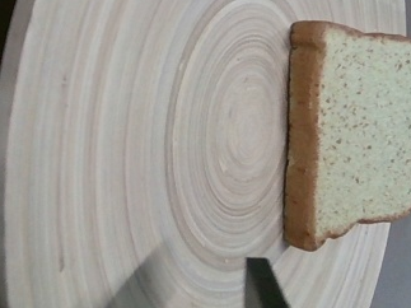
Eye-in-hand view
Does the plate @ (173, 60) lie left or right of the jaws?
Right for the plate @ (173, 60).
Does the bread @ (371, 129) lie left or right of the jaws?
Right for the bread @ (371, 129).
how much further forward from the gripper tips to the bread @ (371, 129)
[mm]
Still 108 millimetres.
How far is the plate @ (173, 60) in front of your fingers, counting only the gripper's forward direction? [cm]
1.7 centimetres from the fingertips.
